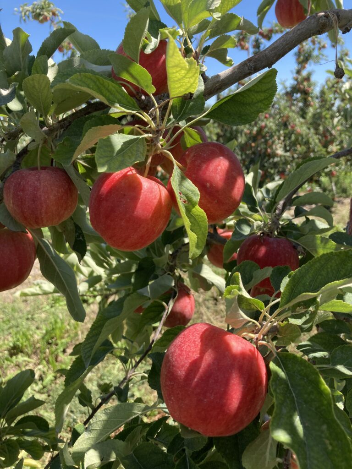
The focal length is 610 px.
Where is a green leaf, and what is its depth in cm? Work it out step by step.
Pixel: (190, 211)
Edges: (175, 165), (200, 253)
Apparent span = √((200 − 175)² + (253 − 165)²) = 91 px
Real span ≈ 7.4 cm
Distance = focal length × real span ÷ apparent span = 610 × 7.4 ÷ 91 = 49.6 cm
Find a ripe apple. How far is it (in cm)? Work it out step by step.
Pixel: (212, 381)
Edges: (183, 330), (240, 429)
Apparent span = √((240 − 183)² + (429 − 330)²) = 114 px
Real span ≈ 8.6 cm
Distance = focal length × real span ÷ apparent span = 610 × 8.6 ÷ 114 = 46.0 cm
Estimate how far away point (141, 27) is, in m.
0.507
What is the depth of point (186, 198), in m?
0.497
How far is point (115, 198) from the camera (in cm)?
51.2
